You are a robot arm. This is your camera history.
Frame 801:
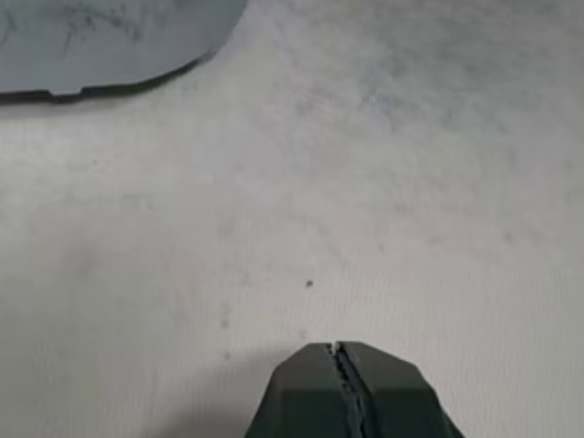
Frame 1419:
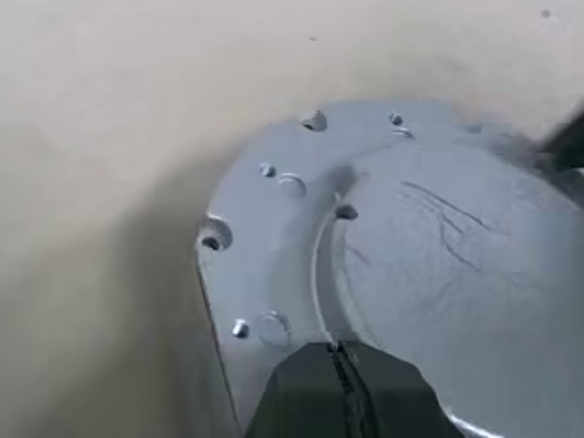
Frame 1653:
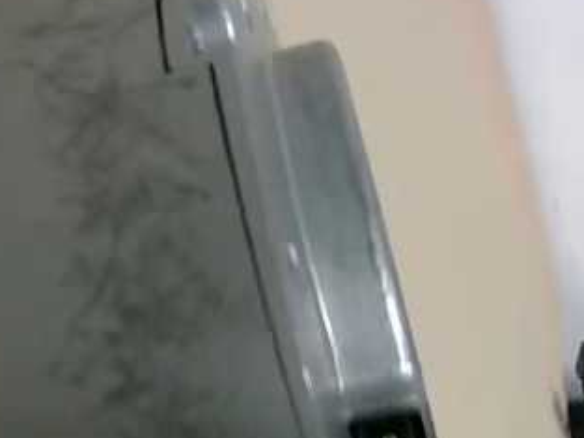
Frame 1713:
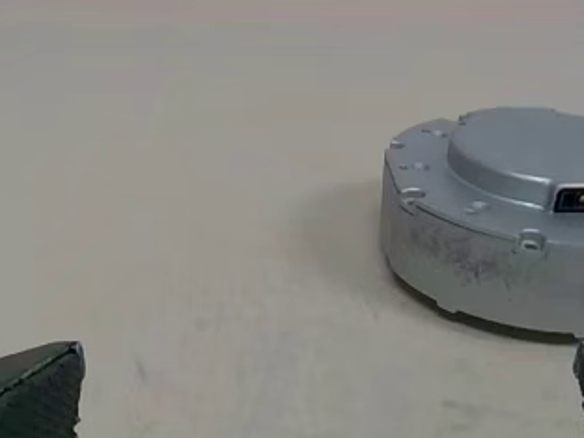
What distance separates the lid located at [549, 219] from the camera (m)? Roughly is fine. Estimated at 0.17 m.
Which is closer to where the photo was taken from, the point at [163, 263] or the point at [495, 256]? The point at [495, 256] is closer to the camera.
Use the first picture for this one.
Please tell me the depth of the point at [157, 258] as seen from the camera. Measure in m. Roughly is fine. 0.12 m, roughly.
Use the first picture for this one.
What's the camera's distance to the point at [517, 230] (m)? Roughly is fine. 0.14 m.
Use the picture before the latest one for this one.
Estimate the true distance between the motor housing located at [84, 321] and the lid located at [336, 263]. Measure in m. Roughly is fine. I'd say 0.02 m.
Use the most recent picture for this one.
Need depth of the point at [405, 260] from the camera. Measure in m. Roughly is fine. It's about 0.19 m away.
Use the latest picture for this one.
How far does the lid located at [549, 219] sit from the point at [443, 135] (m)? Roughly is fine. Around 0.05 m.
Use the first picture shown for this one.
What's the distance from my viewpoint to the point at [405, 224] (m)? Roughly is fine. Looks like 0.14 m.
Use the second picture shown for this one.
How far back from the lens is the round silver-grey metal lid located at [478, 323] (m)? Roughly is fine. It's about 0.11 m away.
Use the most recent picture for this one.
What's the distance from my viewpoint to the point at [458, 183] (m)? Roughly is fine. Somewhere near 0.19 m.
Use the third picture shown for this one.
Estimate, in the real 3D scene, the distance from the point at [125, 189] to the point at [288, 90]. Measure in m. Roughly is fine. I'd say 0.02 m.
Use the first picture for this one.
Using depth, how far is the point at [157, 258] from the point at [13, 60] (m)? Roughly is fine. Roughly 0.04 m in a straight line.
